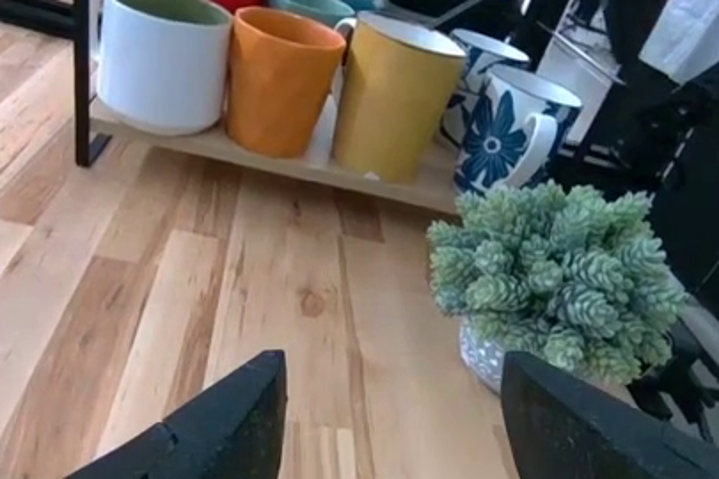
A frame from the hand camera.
(1) Suppose the blue-flowered mug at (526,112) slid a tiny bit right within the picture. Would its on-screen distance from the yellow mug at (403,57) grow? Return JSON.
Solution: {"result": "yes"}
(2) To bring the orange mug at (284,50) and the gripper together by moving only the orange mug at (284,50), which way should it go in the camera view: left or right? Return JSON.
Solution: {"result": "right"}
(3) Printed on a clear overhead transparency and flipped over, which side of the blue-flowered mug at (526,112) would the orange mug at (284,50) show up on, right or left? Return JSON.
Solution: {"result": "right"}
